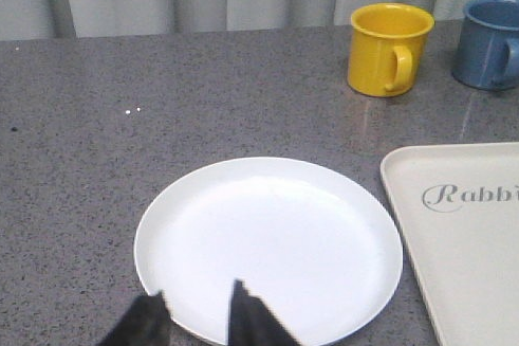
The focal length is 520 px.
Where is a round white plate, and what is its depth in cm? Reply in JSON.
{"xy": [288, 226], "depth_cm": 40.0}
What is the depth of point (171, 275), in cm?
36.9
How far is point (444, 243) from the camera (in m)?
0.373
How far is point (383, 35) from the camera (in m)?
0.476
